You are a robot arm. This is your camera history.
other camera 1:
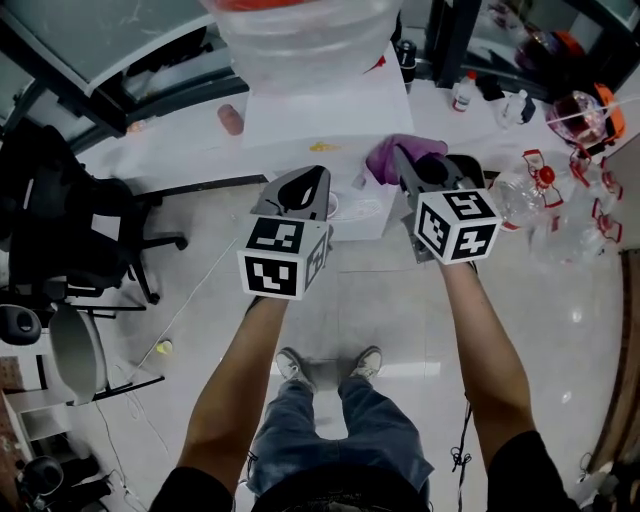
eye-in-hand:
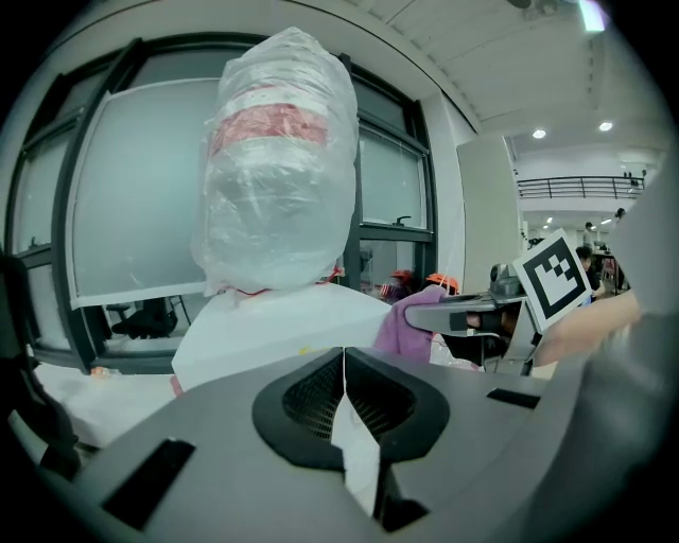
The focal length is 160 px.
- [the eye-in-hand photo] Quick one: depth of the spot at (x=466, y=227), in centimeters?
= 104.3
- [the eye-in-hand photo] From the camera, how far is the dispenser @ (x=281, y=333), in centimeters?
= 15.7
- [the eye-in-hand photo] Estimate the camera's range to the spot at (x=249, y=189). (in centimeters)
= 14.9
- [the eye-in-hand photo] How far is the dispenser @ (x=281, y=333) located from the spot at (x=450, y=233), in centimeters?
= 144.9
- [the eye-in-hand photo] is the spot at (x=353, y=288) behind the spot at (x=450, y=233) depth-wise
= No
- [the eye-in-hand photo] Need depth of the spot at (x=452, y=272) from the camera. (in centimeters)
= 117.5
